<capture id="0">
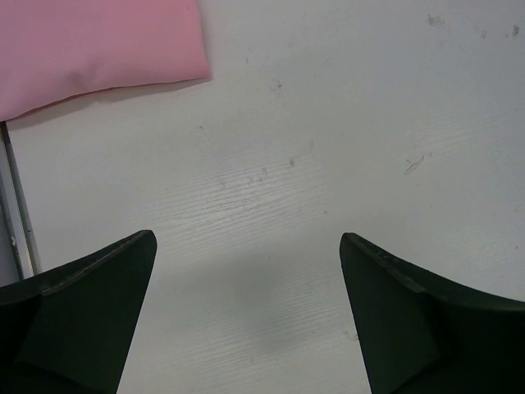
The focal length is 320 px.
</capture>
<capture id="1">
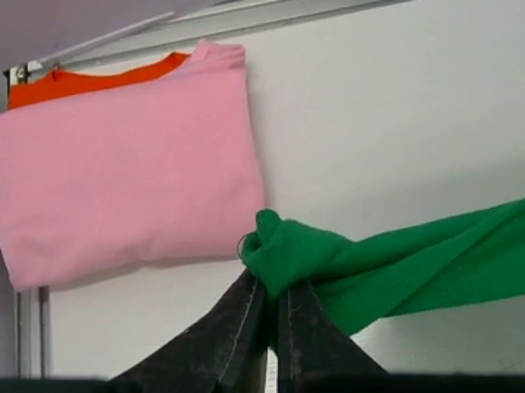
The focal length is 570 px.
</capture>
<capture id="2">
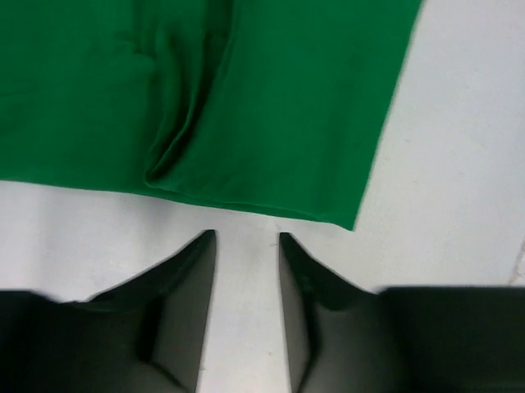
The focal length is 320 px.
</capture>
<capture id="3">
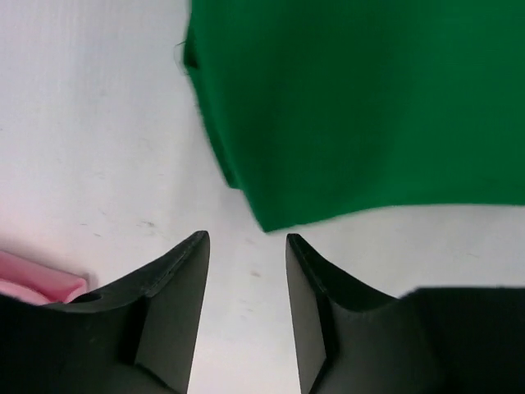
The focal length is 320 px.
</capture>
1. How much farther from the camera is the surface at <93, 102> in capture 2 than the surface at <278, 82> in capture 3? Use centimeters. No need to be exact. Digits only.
6
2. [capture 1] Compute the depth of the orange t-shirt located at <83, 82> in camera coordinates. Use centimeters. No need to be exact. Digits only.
63
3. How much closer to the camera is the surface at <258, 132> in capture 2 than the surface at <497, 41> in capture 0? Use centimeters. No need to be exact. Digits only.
12
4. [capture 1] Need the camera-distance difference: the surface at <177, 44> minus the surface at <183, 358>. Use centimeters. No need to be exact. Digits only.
57
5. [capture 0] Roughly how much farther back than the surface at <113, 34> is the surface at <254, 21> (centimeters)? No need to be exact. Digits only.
6
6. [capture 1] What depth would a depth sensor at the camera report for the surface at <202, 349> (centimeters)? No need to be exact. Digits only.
9
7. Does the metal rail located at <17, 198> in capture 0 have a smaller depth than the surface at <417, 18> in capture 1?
yes
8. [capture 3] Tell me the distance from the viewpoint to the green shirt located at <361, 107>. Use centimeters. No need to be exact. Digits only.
16
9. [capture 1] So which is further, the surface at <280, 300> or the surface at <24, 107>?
surface at <24, 107>
